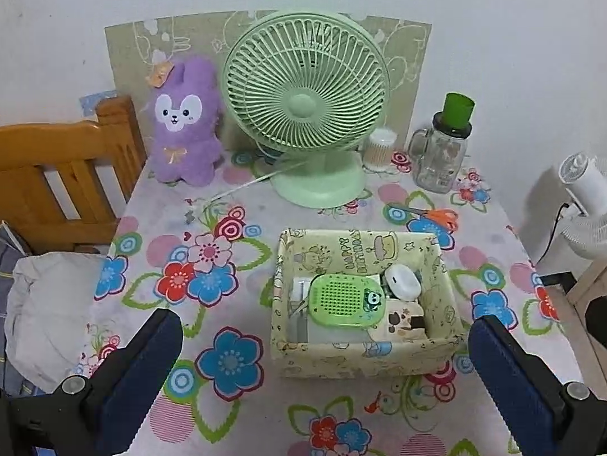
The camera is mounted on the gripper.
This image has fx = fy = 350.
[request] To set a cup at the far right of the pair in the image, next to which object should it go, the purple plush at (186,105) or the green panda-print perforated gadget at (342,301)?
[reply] the green panda-print perforated gadget
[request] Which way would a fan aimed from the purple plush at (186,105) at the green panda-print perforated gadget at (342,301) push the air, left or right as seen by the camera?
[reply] right
